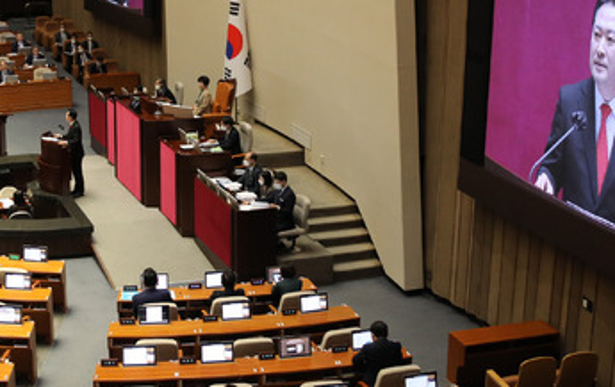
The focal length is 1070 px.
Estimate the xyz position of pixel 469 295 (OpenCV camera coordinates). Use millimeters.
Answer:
(1825, 1144, 12489)

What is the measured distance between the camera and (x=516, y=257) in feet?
38.1

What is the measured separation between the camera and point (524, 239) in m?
11.4

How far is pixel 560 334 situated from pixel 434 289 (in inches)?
91.5

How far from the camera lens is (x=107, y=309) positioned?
12.7 meters

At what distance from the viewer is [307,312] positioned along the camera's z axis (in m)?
11.2

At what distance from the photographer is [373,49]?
13.1 metres

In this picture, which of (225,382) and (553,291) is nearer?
(225,382)

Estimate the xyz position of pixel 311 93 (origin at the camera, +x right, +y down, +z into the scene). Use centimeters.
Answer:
(5, -141, 1514)

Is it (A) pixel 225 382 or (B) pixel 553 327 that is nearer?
(A) pixel 225 382

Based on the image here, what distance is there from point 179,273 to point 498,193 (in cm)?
433

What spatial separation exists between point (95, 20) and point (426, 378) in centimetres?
1847

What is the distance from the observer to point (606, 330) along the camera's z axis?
10.4 m

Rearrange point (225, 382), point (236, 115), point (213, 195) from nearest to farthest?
1. point (225, 382)
2. point (213, 195)
3. point (236, 115)

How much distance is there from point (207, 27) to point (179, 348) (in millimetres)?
9433

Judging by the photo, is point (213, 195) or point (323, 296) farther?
point (213, 195)

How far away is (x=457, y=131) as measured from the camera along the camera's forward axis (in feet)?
40.2

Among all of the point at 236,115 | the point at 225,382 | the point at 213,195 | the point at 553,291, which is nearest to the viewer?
the point at 225,382

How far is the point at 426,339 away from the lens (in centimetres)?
1200

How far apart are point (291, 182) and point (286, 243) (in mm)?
1769

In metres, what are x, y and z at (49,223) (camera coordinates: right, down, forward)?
(-3.52, 0.42, 14.35)

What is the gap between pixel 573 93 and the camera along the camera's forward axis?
10040 millimetres

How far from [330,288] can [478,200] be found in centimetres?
245
